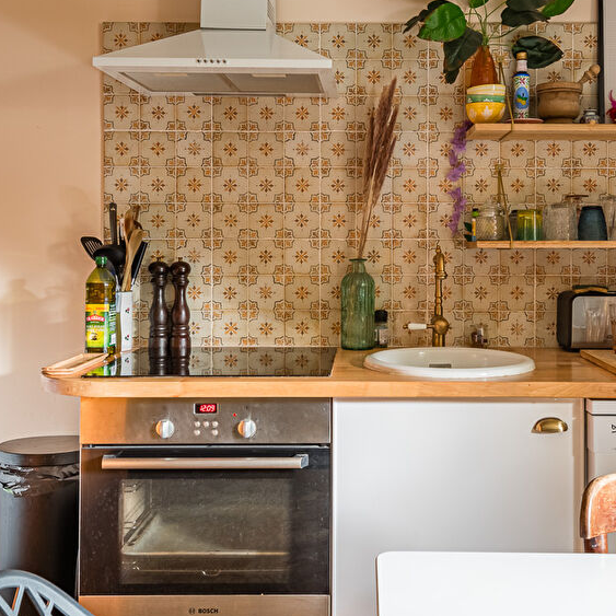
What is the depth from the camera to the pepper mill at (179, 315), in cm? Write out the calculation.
Opposite edges: (179, 260), (180, 371)
Real size across the view ≈ 36.2 cm
Size in pixels = √((180 − 179)² + (371 − 260)²) = 111 px
Focal length ≈ 920 px
Distance from the camera = focal length × real size / size in pixels = 920 × 36.2 / 111 = 300.0 cm
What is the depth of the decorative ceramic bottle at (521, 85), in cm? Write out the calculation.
Opposite edges: (520, 50), (520, 121)
Real size across the view ≈ 23.0 cm
Size in pixels = 121 − 50 = 71 px
Distance from the camera = focal length × real size / size in pixels = 920 × 23.0 / 71 = 298.0 cm
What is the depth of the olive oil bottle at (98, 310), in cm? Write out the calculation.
Opposite edges: (100, 257), (100, 353)
Real size across the view ≈ 28.7 cm
Size in pixels = 353 − 257 = 96 px
Distance from the camera = focal length × real size / size in pixels = 920 × 28.7 / 96 = 275.0 cm
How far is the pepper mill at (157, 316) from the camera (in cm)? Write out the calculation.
Opposite edges: (159, 260), (159, 371)
Real size across the view ≈ 36.3 cm
Size in pixels = 371 − 260 = 111 px
Distance from the camera = focal length × real size / size in pixels = 920 × 36.3 / 111 = 300.9 cm
